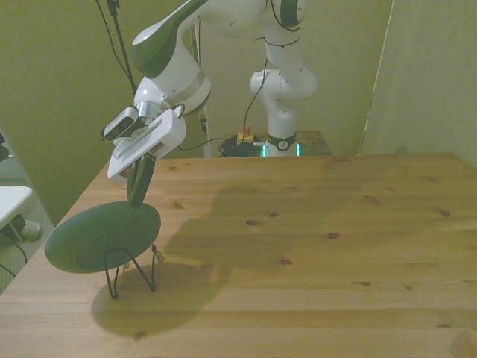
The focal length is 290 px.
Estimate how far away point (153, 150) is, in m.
0.534
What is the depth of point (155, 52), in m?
0.509
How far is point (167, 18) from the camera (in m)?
0.550
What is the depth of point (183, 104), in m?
0.599
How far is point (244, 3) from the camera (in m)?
0.634
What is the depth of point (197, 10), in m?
0.571
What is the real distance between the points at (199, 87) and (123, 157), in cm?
20.7
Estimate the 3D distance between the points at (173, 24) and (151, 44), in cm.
6.4
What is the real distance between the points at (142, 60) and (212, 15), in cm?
19.9
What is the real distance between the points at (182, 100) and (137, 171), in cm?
17.9
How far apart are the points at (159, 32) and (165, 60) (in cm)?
4.8
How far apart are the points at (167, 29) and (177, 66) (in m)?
0.063
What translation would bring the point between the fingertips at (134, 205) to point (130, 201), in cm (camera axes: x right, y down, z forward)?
-0.4, -0.7, -0.8
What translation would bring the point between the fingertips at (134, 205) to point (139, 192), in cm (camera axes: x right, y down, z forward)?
0.6, -2.2, 0.5
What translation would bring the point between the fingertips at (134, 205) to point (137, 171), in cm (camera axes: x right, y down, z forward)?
-0.4, -5.7, 2.6
